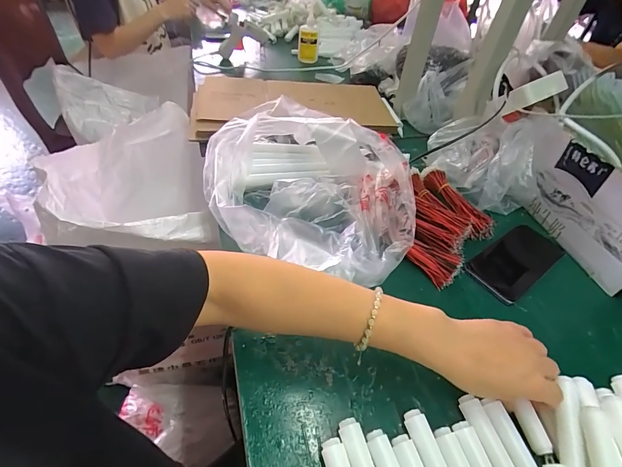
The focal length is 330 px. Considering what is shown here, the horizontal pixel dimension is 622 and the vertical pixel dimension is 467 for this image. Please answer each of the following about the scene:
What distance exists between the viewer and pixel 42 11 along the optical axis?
1.411m

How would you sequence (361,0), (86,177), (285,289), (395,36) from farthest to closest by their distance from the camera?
(361,0), (395,36), (86,177), (285,289)

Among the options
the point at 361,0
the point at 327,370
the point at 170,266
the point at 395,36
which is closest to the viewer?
the point at 170,266

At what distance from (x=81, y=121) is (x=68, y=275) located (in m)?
1.093

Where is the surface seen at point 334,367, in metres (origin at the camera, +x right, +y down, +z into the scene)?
(0.025, 0.138, 0.343)

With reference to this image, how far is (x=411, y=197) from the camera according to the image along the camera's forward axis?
43.6 centimetres

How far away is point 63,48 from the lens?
1.511m

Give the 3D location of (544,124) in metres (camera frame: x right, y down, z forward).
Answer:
(0.325, -0.152, 0.465)

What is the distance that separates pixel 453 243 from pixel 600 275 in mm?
196

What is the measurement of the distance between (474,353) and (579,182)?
1.098 feet

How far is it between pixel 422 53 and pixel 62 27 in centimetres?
162.3

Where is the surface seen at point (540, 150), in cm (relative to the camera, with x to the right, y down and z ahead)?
(33.2, -12.0, 48.5)

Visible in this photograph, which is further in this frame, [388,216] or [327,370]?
[388,216]

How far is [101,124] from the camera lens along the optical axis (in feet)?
3.518

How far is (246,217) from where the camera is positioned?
0.403 m

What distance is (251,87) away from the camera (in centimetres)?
74.2

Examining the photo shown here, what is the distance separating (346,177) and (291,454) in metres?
0.333

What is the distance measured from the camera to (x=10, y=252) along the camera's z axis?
0.195 m

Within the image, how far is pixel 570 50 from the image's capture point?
574 millimetres

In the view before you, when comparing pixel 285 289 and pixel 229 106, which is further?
pixel 229 106

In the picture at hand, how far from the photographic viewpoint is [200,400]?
948 mm

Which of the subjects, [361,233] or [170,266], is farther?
[361,233]

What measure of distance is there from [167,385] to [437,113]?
976mm
